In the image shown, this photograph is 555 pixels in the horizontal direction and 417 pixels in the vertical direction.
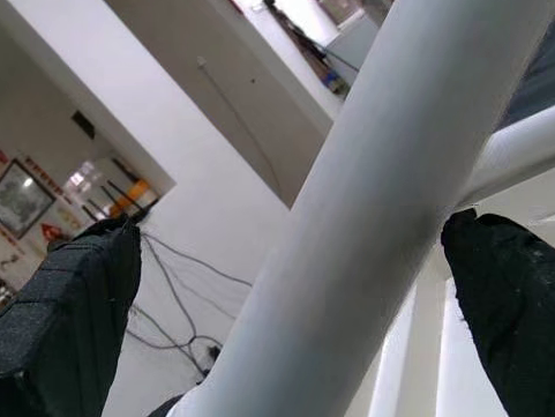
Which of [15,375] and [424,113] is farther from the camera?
[424,113]

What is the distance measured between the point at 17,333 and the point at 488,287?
77 mm

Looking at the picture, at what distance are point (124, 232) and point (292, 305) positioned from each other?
0.037m

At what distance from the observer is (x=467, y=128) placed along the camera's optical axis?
0.090m

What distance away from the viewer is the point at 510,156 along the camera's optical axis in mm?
373

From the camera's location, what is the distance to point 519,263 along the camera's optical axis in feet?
0.262

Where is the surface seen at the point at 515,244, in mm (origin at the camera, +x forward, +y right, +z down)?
(84, 41, 6)

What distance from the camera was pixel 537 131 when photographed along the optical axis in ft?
1.186

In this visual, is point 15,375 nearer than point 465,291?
Yes

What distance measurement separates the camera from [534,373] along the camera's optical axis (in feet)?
0.250

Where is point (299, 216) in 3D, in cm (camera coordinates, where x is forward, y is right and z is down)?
(9.9, 0.5, 0.2)

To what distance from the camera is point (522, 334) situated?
78 millimetres

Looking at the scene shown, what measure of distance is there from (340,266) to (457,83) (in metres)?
0.041

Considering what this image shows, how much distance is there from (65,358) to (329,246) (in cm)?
5.1

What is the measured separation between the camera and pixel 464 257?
0.302 feet

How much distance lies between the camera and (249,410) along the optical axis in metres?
0.096

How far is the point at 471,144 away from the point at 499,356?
0.039 m

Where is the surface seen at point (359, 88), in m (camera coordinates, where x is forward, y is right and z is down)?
(0.096, 0.017, -0.025)

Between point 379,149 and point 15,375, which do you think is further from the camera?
point 379,149

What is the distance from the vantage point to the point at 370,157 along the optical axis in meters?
0.091

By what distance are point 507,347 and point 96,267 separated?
72 mm
